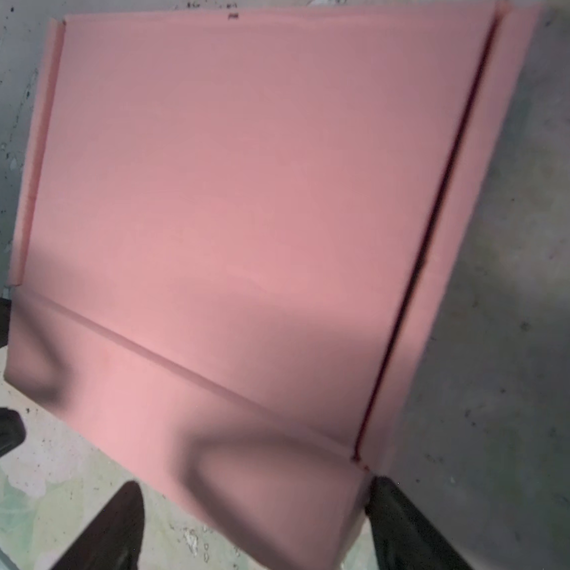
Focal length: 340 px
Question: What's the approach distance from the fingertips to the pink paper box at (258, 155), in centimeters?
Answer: That'd be 3.9 cm.

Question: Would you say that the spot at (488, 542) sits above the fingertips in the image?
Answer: No.

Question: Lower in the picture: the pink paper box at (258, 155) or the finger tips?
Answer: In the picture, the finger tips appear lower than the pink paper box at (258, 155).

